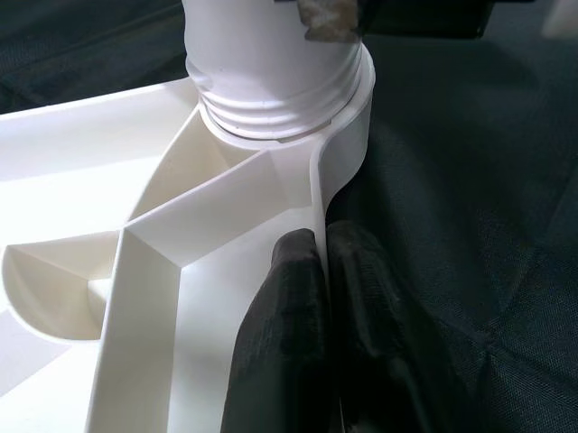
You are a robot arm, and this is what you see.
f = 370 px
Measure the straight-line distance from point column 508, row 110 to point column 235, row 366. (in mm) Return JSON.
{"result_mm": 155}
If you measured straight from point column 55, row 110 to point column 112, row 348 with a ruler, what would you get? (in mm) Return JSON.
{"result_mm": 109}
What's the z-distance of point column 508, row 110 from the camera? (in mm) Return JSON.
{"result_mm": 155}
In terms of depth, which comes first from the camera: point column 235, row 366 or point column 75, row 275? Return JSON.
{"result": "point column 235, row 366"}
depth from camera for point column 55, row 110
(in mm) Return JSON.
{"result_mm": 154}
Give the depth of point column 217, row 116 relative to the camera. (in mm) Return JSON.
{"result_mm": 114}
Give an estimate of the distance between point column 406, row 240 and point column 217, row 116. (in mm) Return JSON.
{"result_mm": 78}
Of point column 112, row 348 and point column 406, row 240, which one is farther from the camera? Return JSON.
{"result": "point column 406, row 240"}
